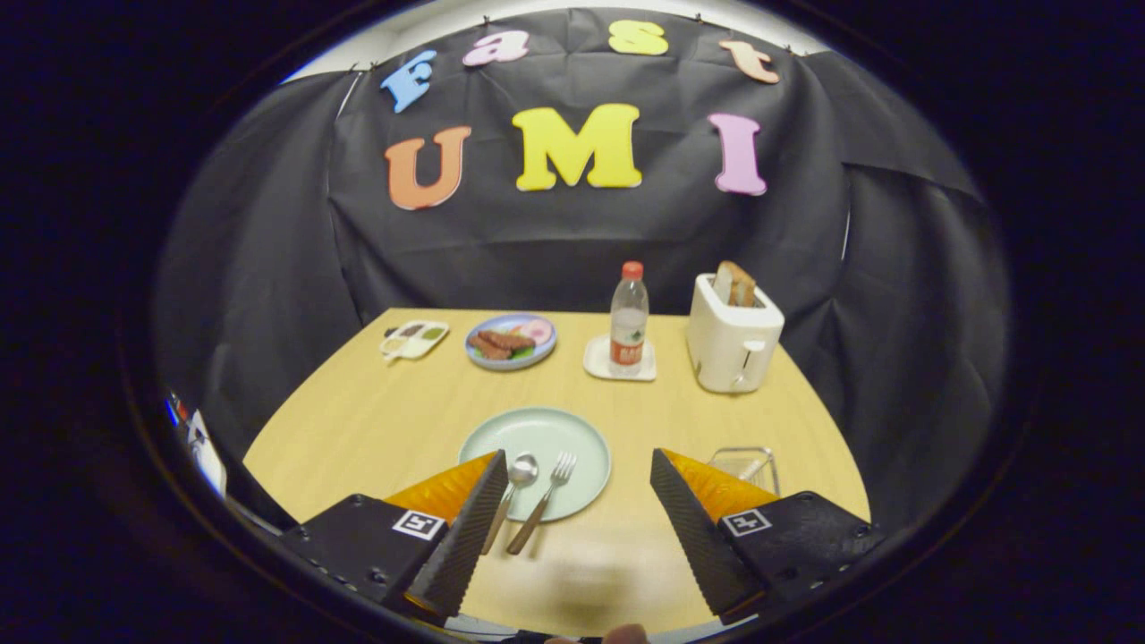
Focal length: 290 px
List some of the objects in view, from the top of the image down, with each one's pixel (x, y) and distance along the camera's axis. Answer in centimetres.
colorful foam letter: [605, 136]; 60.9 cm
colorful foam letter: [739, 174]; 60.9 cm
colorful foam letter: [405, 192]; 70.1 cm
bread slice: [722, 283]; 48.4 cm
bread slice: [742, 285]; 43.8 cm
plastic water bottle: [630, 308]; 43.9 cm
blue plate: [504, 323]; 68.8 cm
white tray: [394, 346]; 58.4 cm
white toaster: [731, 349]; 40.8 cm
white tray: [597, 358]; 56.4 cm
light green plate: [544, 433]; 38.4 cm
clear glass container: [757, 466]; 30.2 cm
silver spoon: [524, 469]; 32.0 cm
silver fork: [561, 474]; 31.9 cm

